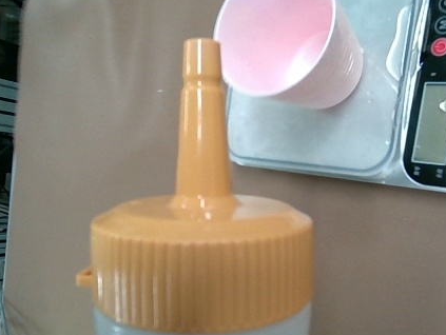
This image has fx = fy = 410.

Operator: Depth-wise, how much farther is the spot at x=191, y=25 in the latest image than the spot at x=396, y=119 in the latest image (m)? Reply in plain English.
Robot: About 0.167 meters.
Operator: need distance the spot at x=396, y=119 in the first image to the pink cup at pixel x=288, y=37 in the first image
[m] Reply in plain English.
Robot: About 0.093 meters apart.
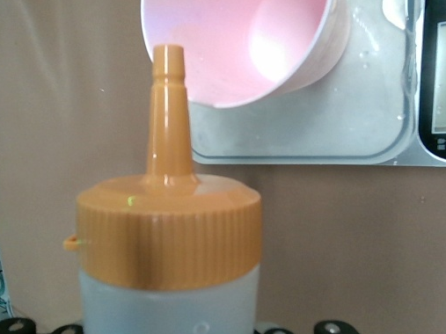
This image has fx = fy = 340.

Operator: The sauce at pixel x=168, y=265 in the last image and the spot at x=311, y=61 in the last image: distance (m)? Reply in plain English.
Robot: Roughly 0.090 meters in a straight line.
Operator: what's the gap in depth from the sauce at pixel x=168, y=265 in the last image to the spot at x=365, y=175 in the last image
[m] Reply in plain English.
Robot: Approximately 0.155 meters.
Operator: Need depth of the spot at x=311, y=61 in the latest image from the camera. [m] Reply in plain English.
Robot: About 0.123 meters from the camera.
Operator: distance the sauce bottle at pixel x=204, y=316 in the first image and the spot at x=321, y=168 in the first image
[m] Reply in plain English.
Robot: Roughly 0.240 meters in a straight line.
